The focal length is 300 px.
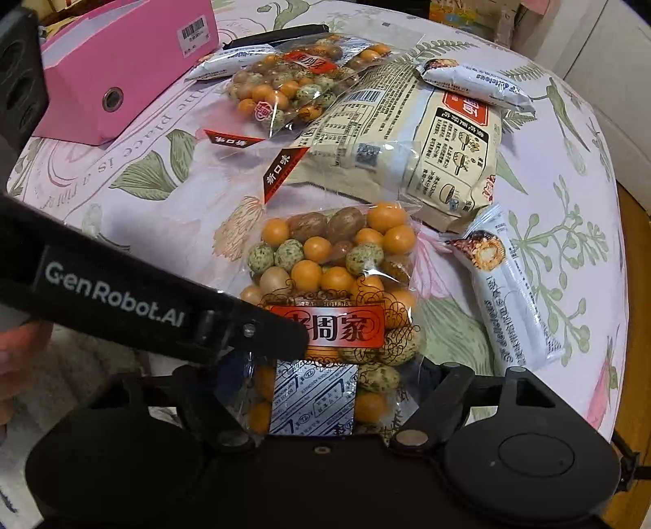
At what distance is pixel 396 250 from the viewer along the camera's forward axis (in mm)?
121

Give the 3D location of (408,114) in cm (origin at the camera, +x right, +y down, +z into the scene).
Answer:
(5.4, -10.5, 16.4)

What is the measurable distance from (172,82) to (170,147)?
11.8 cm

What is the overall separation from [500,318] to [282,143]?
0.180 meters

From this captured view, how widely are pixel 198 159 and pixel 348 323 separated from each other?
169mm

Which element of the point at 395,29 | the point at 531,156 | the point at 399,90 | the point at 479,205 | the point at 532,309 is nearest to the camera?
the point at 532,309

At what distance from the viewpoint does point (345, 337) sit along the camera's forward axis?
0.375 ft

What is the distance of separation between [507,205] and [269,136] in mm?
182

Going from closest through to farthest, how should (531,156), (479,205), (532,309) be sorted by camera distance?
1. (532,309)
2. (479,205)
3. (531,156)

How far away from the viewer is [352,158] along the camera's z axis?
16.3cm

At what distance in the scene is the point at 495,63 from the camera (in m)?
0.275

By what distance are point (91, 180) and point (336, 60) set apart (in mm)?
229

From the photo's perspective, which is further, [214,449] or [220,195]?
[220,195]

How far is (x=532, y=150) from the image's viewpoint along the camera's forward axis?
0.688 feet

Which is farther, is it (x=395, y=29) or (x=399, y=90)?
(x=395, y=29)

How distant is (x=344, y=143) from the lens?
0.535ft

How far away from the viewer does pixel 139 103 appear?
0.218 meters

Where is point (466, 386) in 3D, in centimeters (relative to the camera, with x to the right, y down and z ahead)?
(4.1, 3.0, 7.7)

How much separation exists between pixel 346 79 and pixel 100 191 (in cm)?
21.2

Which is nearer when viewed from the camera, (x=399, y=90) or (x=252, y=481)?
(x=252, y=481)

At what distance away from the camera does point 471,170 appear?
0.500 ft

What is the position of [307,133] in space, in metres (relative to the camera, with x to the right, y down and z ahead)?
(-0.009, -0.096, 0.179)

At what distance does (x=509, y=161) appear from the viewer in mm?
203
